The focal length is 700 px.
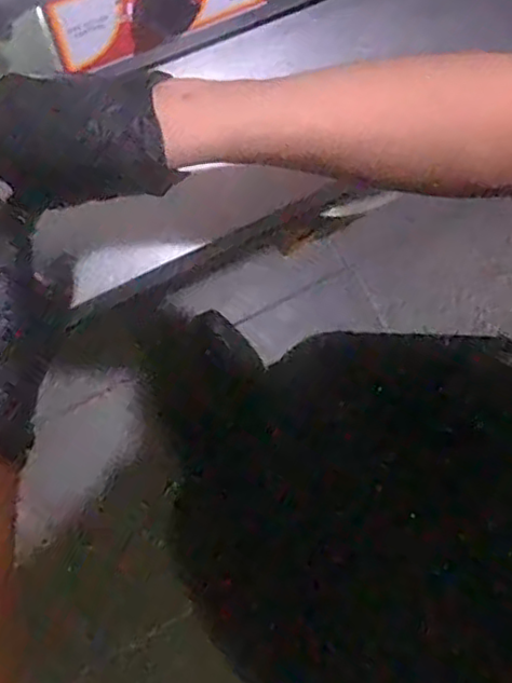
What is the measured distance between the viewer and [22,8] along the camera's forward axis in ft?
1.367

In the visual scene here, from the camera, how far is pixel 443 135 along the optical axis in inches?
13.98

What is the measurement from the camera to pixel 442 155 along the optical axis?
0.360 meters

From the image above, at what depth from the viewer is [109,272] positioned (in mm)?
512

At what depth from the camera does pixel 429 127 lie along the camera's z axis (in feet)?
1.160

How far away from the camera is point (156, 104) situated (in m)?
0.324

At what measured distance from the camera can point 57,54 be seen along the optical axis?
450 mm
